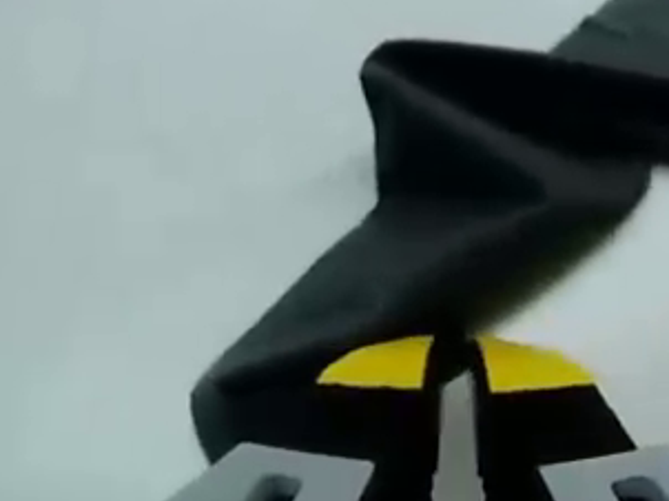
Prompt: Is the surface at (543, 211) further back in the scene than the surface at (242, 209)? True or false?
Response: false

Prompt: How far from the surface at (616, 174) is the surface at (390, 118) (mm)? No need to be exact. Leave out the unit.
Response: 82

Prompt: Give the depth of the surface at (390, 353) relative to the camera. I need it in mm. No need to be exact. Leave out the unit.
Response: 114

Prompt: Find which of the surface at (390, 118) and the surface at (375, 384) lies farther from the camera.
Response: surface at (390, 118)

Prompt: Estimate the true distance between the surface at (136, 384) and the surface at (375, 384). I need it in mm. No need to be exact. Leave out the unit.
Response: 103

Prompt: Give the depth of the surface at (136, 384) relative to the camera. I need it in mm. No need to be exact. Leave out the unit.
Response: 156

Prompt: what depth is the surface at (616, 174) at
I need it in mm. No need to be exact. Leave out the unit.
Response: 139

